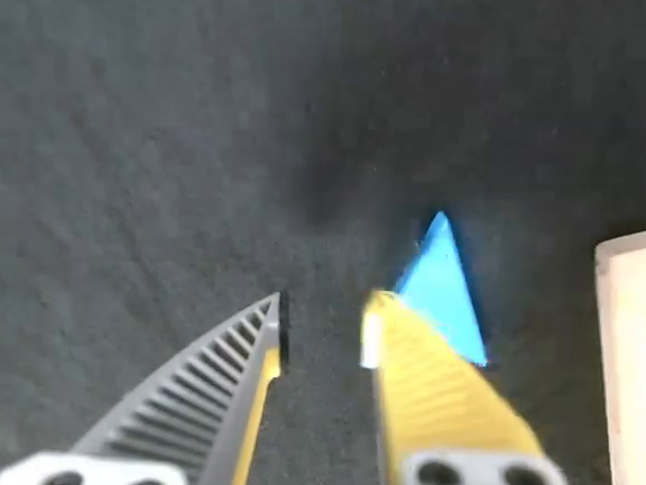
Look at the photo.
In this picture, how far from the camera is the tray at (636, 350)?
Roughly 5.9 in.
Which is nearer to us in this shot, the spot at pixel (323, 56) or the spot at pixel (391, 264)?
The spot at pixel (323, 56).
Any idea how far the tray at (636, 350) is from the spot at pixel (92, 85)?
Roughly 6.5 in.
Can you tell how far the spot at pixel (210, 307) is from the camera?
Roughly 5.8 in.
